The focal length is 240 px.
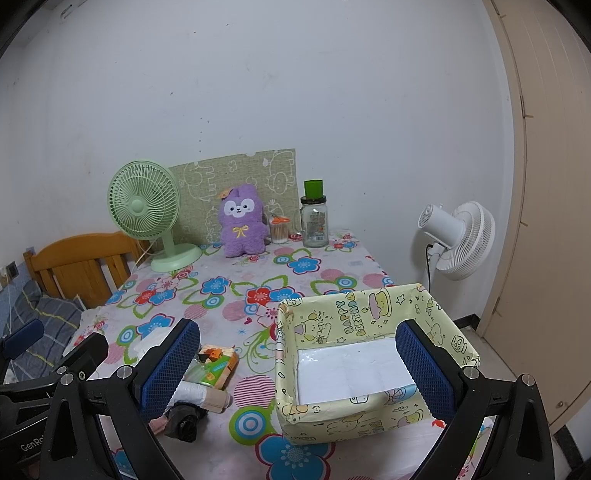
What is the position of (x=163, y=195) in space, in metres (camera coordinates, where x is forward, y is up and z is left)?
(0.511, 0.113, 0.322)

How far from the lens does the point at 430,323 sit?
9.54 inches

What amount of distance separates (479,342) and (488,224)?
0.921 meters

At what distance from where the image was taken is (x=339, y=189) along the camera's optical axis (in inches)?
30.22

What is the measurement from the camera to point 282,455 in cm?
17.2

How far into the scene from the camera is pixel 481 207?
597 millimetres

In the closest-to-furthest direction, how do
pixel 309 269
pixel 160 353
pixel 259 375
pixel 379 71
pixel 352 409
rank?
pixel 160 353 → pixel 352 409 → pixel 259 375 → pixel 309 269 → pixel 379 71

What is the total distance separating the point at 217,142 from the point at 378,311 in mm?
662

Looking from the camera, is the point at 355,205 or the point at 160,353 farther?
the point at 355,205

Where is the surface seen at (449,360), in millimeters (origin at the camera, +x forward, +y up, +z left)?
(68, -45, -59)

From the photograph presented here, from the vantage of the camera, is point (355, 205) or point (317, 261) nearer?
point (317, 261)

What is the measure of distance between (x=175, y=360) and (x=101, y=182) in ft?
3.051

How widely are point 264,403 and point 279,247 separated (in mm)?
483

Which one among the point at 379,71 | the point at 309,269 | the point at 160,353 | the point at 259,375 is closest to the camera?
the point at 160,353

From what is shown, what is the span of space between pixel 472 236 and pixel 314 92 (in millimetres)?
666

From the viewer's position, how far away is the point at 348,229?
2.676 feet

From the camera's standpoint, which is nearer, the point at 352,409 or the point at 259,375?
the point at 352,409

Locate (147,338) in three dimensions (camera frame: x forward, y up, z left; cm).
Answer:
(30.3, -15.4, 23.8)

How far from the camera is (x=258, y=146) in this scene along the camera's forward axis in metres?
0.697

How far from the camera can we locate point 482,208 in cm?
59.0

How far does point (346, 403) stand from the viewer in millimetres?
146

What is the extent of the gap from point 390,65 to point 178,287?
0.967 metres

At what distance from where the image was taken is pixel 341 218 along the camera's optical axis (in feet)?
2.630
